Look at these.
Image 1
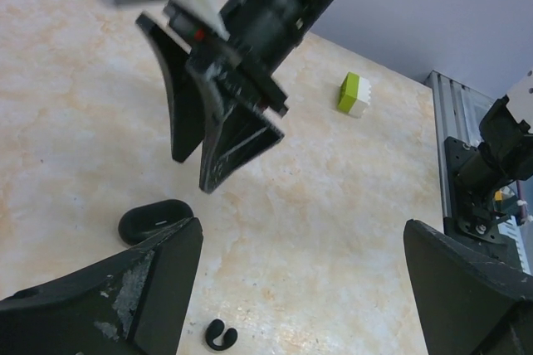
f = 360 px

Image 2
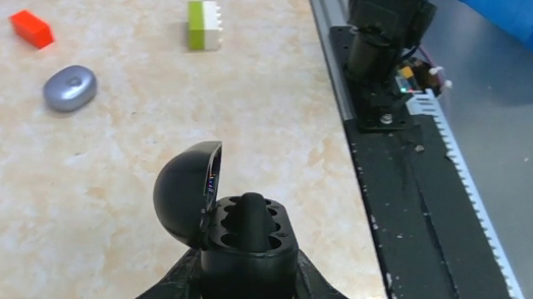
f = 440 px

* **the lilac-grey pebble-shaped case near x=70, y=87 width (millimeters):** 62
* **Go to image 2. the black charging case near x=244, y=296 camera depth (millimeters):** 100
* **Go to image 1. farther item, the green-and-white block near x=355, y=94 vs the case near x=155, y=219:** green-and-white block
